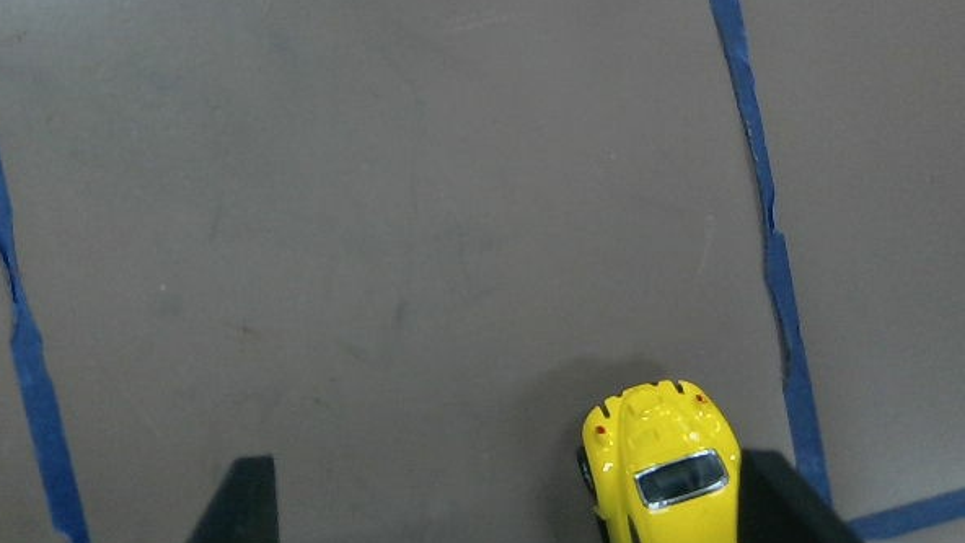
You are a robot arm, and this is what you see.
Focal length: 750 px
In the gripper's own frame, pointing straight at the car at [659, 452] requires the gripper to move down.
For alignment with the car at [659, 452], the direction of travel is right.
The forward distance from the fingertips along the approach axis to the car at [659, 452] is 61 millimeters.
